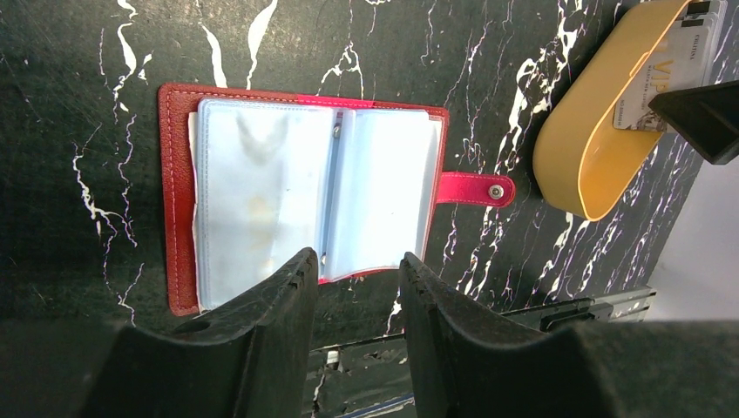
**How far is the red card holder @ (463, 187) from where the picture was taken? Give it in centimeters. Round it. Leave out the unit.**
25

**which way to nudge the arm for the red card holder @ (463, 187), left or right**
right

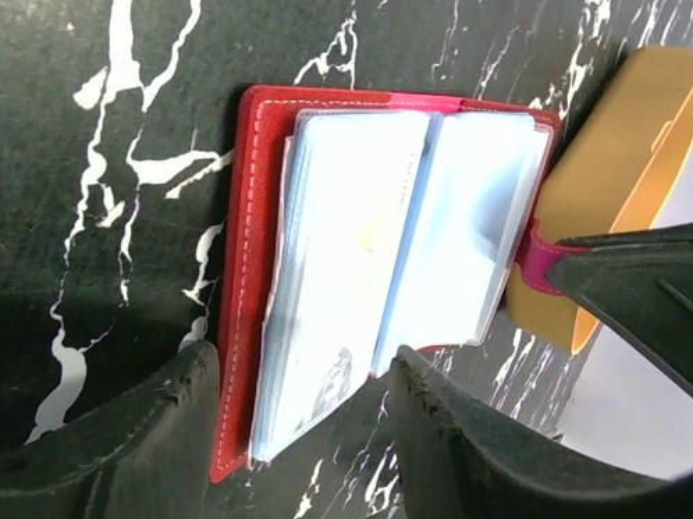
**How far is the red card holder @ (274, 102) from where the picture was taken? Give it in centimeters. Round it. Leave out the unit.**
13

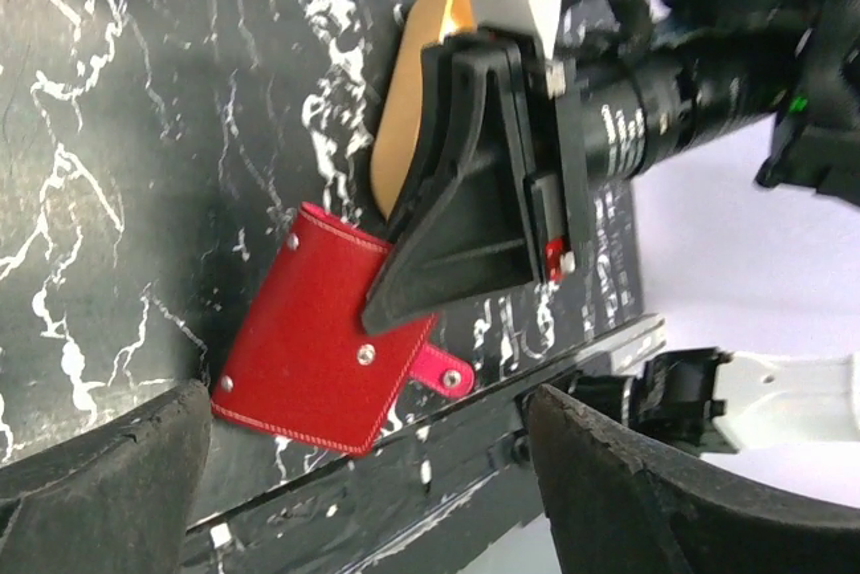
**How far is the red card holder @ (314, 377) from where the picture was taken? Give it in centimeters. Round it. Leave out the unit.**
26

